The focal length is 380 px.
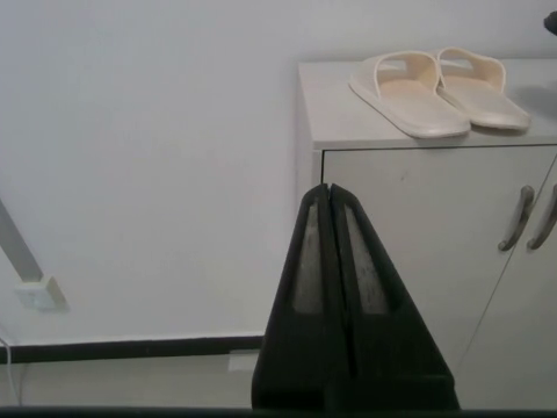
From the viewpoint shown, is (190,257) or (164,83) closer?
(164,83)

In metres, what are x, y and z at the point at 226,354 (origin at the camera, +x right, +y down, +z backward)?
(-0.149, 0.419, -1.085)

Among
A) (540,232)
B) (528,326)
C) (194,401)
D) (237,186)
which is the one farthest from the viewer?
(194,401)

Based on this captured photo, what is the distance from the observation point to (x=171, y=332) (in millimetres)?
1042

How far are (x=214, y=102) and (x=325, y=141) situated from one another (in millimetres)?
364

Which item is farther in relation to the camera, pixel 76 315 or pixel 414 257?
pixel 76 315

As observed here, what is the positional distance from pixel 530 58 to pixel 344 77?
390 mm

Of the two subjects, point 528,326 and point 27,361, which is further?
point 27,361

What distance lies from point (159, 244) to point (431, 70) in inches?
25.97

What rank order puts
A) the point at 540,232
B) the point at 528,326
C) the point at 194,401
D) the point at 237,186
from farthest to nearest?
the point at 194,401 > the point at 237,186 > the point at 528,326 > the point at 540,232

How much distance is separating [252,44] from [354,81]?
0.721 ft

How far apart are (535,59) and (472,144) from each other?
0.424 meters

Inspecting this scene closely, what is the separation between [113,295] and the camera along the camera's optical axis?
3.120 feet

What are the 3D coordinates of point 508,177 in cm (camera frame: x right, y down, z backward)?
(27.7, -3.9, -43.7)

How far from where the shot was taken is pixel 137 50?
642 millimetres

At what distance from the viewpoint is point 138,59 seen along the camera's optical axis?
0.650 meters

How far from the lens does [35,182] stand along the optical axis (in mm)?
767

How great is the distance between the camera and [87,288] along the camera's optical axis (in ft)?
3.066

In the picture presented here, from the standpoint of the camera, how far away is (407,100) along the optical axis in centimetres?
44.8

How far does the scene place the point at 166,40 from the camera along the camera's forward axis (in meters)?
0.634

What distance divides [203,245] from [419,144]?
58.9 cm

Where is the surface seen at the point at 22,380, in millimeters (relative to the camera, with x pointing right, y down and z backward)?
(-701, 470, -1049)

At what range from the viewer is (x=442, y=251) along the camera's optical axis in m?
0.502
